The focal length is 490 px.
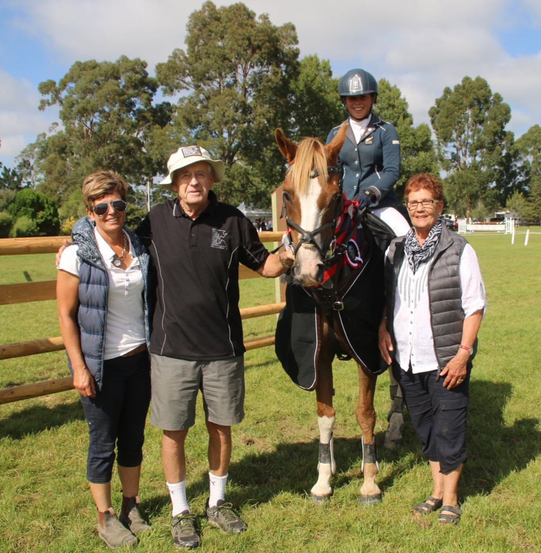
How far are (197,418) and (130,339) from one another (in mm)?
2208

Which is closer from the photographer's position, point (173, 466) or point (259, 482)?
point (173, 466)

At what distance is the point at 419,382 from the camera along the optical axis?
3.26 m

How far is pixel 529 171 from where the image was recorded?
73.0m

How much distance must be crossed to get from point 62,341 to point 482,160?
218ft

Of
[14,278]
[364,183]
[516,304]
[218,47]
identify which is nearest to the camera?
[364,183]

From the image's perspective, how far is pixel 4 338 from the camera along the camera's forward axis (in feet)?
26.2

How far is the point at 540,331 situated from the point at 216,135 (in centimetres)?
2963

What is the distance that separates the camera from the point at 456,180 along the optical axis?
61875mm

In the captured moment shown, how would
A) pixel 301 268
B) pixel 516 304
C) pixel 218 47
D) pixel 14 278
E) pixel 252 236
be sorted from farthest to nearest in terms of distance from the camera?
pixel 218 47
pixel 14 278
pixel 516 304
pixel 252 236
pixel 301 268

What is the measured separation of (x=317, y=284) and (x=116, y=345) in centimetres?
126

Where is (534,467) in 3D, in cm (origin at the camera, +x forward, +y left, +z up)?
(381, -206, -149)

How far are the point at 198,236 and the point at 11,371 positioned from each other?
4690 mm

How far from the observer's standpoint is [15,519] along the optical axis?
3.19m

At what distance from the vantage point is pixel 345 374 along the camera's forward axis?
6.19 m

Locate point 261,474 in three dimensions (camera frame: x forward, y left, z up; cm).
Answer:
(392, 8, -159)

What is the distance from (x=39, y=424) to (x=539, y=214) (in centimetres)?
7365

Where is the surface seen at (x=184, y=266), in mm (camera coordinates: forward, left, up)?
(2957, 521, 61)

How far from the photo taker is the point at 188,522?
10.1 feet

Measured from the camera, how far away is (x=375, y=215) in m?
3.93

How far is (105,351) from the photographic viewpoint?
9.46 ft

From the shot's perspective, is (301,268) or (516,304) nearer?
(301,268)

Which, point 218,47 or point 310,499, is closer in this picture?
point 310,499
